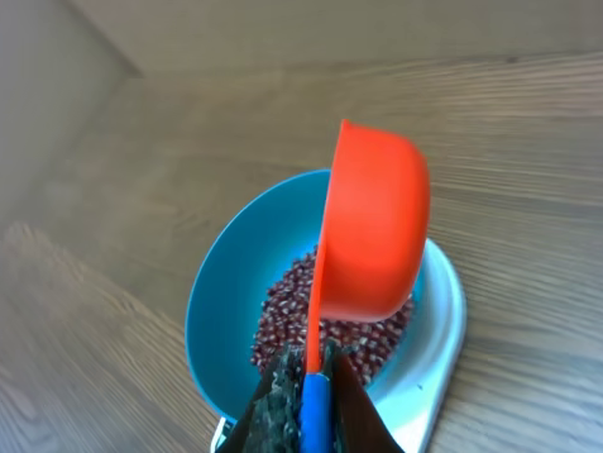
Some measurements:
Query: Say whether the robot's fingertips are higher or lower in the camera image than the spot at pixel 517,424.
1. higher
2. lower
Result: 1.
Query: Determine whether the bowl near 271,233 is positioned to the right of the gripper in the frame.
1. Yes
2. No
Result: 2.
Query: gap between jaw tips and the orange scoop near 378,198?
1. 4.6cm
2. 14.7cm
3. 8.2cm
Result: 1.
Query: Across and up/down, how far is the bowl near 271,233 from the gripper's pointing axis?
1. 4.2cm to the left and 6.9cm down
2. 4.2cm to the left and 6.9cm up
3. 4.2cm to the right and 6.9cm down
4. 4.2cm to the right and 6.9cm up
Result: 1.
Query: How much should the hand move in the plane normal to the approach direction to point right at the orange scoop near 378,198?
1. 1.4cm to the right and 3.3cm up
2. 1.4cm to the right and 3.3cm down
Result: 1.
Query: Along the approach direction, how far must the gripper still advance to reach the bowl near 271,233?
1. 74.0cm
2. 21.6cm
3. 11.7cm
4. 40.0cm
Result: 2.
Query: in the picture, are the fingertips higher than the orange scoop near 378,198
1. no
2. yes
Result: 1.
